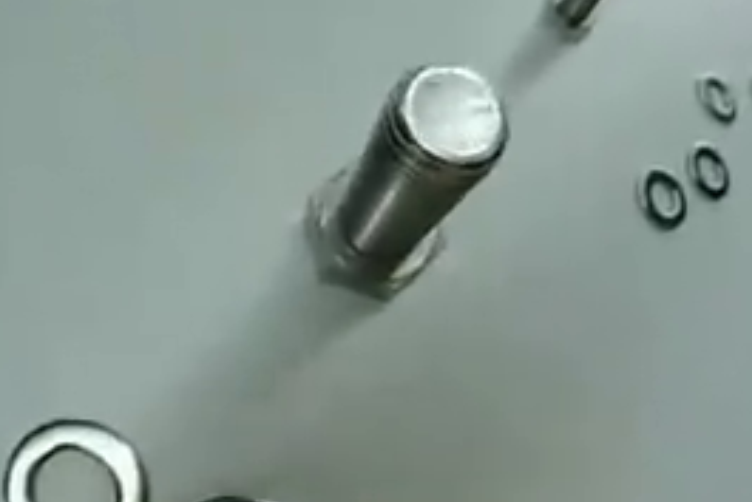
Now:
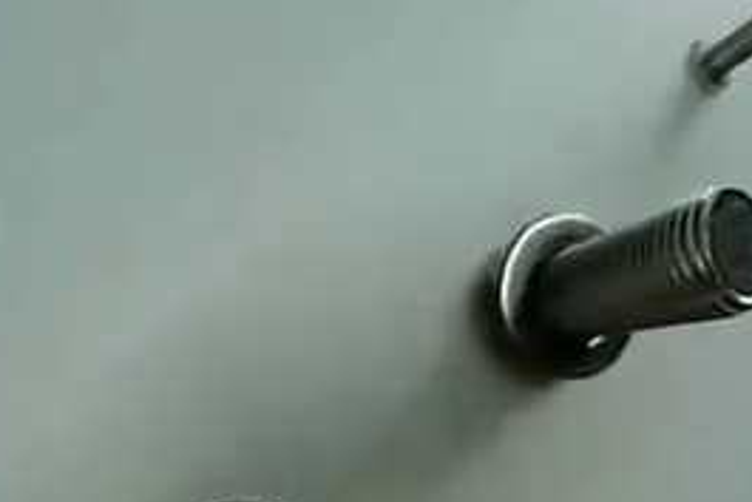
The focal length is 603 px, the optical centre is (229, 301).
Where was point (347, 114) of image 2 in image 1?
[196, 81]
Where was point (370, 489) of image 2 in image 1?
[212, 409]
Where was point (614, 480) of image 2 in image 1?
[478, 411]
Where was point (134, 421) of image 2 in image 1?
[6, 347]
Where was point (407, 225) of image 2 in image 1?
[245, 171]
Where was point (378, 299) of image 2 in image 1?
[217, 235]
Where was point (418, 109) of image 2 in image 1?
[261, 72]
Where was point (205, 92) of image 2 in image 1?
[77, 73]
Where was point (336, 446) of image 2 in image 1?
[178, 368]
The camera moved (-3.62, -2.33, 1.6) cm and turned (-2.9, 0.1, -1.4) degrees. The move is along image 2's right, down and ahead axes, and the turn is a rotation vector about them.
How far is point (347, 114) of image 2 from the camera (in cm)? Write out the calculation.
In image 1: (196, 81)
Lens distortion: too large to triangulate
Estimated depth ≈ 13.8 cm
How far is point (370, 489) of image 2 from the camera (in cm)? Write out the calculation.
In image 1: (212, 409)
Lens distortion: too large to triangulate
Estimated depth ≈ 12.7 cm
